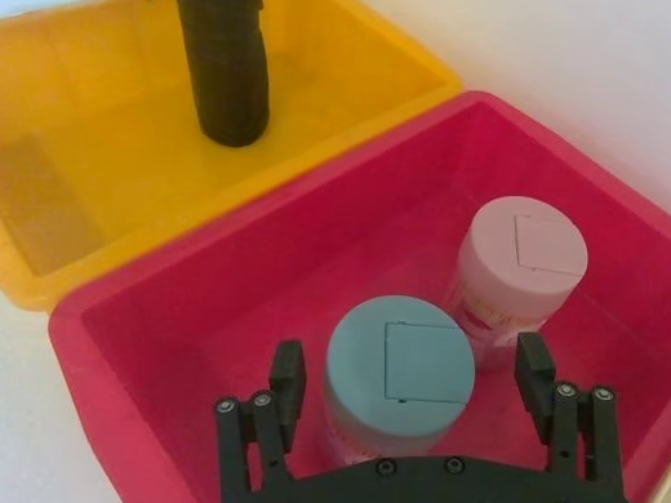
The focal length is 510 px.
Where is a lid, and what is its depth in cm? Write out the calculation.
Position in the image: (401, 363)
Opposite edges: (327, 366), (474, 366)
Size in pixels = 474 − 327 = 147 px
Physical size ≈ 4.8 cm
Depth = focal length × physical size / size in pixels = 510 × 4.8 / 147 = 16.7 cm
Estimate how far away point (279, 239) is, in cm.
24.5
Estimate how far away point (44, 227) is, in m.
0.28
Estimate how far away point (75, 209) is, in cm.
28.9
